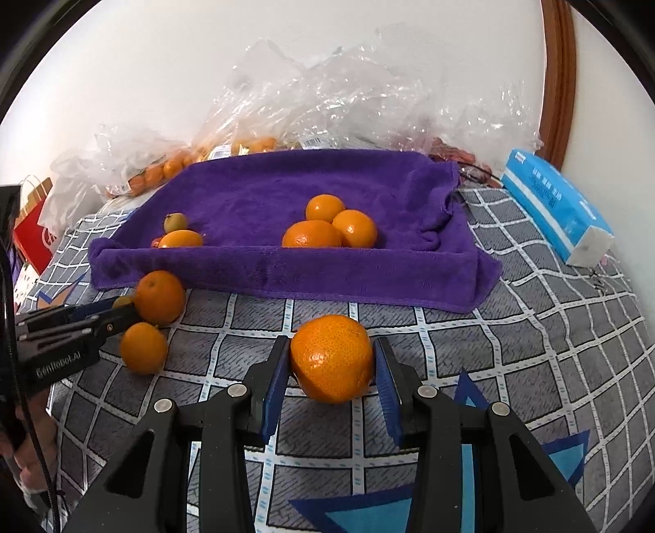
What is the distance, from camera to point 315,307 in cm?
16.5

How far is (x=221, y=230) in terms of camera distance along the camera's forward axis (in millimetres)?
229

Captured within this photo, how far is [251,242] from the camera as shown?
8.34 inches

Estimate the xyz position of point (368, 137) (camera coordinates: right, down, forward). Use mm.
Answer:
(49, -192, 301)

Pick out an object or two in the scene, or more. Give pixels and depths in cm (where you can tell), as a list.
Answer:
- red paper bag (32,233)
- blue tissue pack (552,209)
- purple towel (266,192): 27.9 cm

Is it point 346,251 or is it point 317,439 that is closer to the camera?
point 317,439

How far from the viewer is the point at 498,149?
31.5 cm

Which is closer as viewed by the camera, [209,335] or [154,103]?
[209,335]

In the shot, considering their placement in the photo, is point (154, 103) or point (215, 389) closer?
point (215, 389)

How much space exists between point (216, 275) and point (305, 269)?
2.55 inches

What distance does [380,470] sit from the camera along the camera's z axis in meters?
0.091

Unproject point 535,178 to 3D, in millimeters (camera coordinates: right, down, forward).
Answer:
(232, -114, 201)

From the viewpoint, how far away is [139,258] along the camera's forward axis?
162 millimetres

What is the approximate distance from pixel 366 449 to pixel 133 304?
0.181 meters

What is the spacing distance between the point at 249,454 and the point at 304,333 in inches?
2.73

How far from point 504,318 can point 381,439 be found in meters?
0.112

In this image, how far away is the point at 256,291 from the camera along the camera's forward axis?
6.60 inches

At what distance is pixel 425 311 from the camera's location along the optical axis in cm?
15.4
